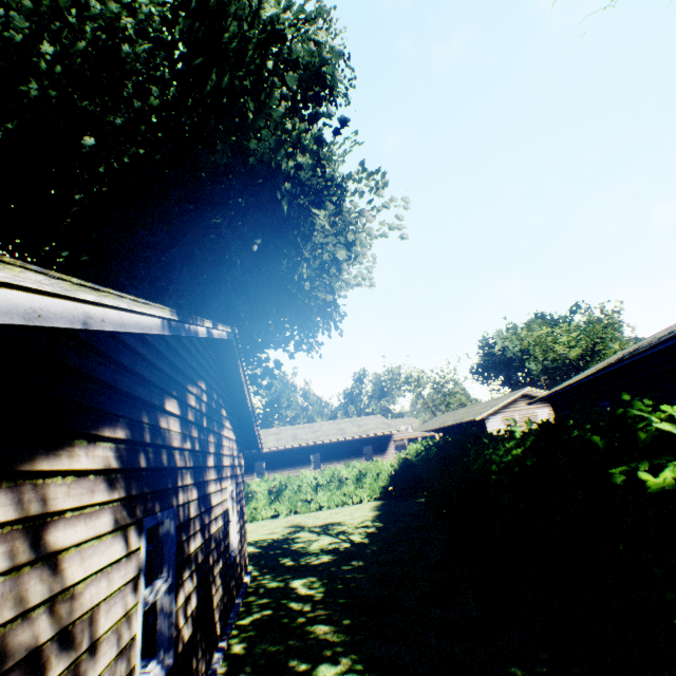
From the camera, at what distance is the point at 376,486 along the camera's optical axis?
831 inches

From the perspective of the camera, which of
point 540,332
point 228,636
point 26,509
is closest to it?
point 26,509

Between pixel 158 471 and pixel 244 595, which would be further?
pixel 244 595

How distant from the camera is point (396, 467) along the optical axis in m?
21.9

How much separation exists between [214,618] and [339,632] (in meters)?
2.23

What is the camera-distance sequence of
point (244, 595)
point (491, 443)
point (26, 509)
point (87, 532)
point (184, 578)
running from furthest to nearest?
point (244, 595), point (491, 443), point (184, 578), point (87, 532), point (26, 509)

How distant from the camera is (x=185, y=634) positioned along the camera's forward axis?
4.29 m

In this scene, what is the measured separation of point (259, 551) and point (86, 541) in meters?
12.4

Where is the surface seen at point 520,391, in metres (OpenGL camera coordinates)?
(17.76, -5.20, -32.94)

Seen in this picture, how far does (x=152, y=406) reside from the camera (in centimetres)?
388

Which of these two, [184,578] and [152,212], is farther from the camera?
[152,212]

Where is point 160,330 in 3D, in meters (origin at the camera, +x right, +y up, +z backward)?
(-1.49, 0.07, -2.82)

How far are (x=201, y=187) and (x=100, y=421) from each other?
12.1 metres

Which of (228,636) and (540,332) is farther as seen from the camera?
(540,332)

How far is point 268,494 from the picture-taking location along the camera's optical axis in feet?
68.0

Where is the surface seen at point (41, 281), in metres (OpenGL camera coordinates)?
(-1.15, 0.22, -1.31)

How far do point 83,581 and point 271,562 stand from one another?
34.5ft

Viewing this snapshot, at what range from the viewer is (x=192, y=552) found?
488 centimetres

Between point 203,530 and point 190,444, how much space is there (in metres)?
1.54

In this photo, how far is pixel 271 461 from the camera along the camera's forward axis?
30.8 meters

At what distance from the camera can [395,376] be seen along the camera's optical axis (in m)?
78.4

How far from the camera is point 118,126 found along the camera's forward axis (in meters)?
7.70

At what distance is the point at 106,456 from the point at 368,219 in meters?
16.1
